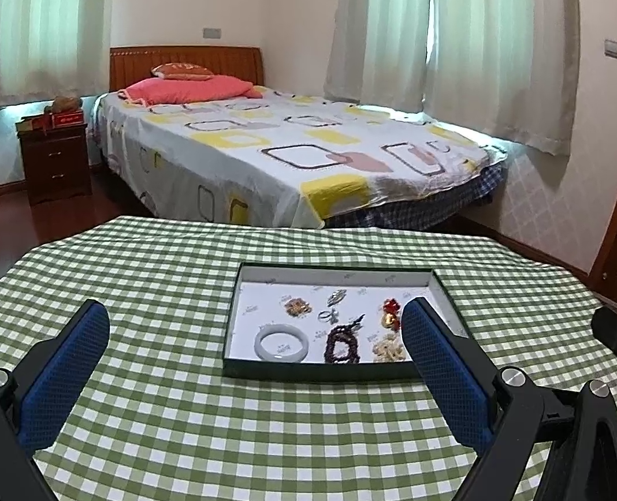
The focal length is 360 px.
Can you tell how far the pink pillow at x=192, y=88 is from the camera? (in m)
2.06 metres
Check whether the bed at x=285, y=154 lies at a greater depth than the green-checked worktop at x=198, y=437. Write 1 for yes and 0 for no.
1
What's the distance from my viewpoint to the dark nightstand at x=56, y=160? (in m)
1.73 metres
